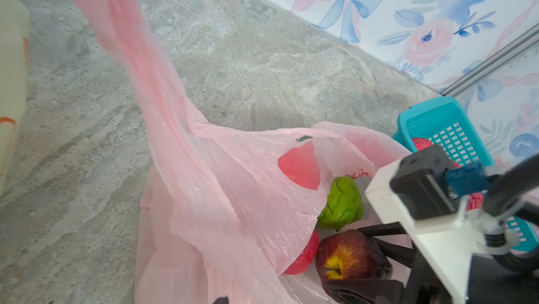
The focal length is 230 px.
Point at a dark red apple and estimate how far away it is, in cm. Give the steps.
Location: (351, 258)
Endpoints: (315, 261), (382, 252)
Size in pixels = √((382 - 315)² + (261 - 252)²) = 68 px
Real size ≈ 6.8 cm
Depth = focal length × real size / size in pixels = 230 × 6.8 / 68 = 23.0 cm
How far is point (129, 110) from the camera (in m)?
0.230
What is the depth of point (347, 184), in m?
0.268
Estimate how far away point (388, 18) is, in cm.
51.3
